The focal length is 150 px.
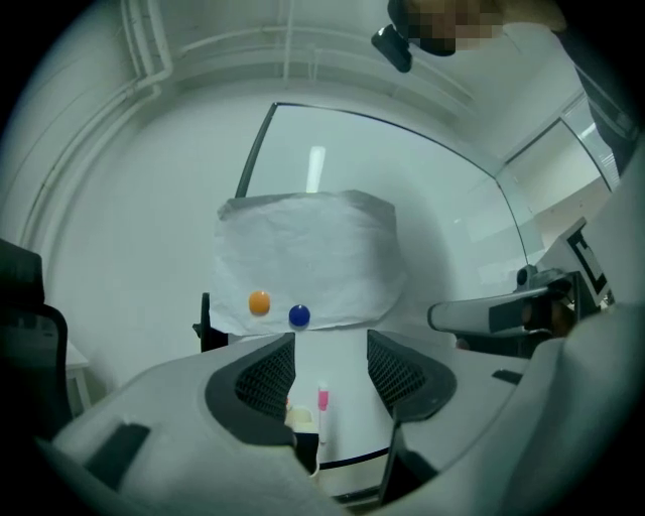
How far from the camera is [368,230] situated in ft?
0.784

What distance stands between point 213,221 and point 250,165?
13.7 cm

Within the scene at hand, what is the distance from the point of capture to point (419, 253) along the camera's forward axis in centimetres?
26.7

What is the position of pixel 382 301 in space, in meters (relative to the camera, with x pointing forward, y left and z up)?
(0.218, -0.083, -0.067)

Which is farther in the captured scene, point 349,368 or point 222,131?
point 222,131

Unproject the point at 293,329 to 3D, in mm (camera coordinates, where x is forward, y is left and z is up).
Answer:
(202, 48, -101)

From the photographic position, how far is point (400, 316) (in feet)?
0.749

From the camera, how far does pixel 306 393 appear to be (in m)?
0.179

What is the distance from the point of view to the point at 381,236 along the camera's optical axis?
0.239m

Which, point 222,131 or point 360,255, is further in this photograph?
point 222,131

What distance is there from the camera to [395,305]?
0.760 ft

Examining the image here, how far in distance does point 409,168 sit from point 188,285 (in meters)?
0.538

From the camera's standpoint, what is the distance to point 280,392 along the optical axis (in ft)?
0.234

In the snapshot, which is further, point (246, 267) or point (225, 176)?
point (225, 176)

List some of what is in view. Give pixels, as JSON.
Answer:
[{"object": "pink marker pen", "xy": [323, 400]}, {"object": "cream block", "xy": [294, 414]}]

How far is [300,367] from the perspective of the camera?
0.189m

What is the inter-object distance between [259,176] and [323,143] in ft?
0.570

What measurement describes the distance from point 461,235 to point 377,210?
0.268 meters
